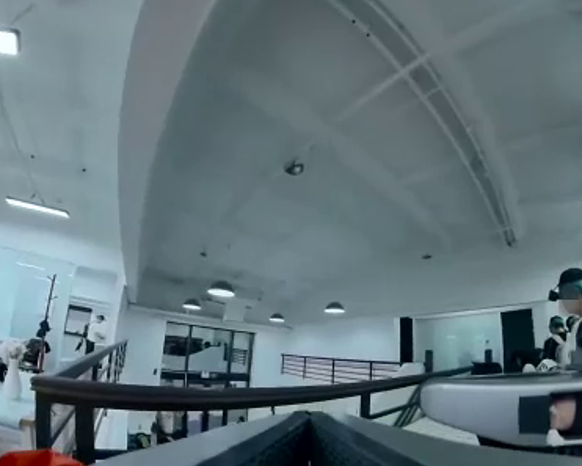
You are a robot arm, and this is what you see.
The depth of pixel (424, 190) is 324cm.
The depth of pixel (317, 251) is 495cm.
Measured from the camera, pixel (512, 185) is 268cm away.
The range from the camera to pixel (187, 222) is 424cm.
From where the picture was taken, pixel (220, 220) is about 419cm away.
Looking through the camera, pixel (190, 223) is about 428cm away.
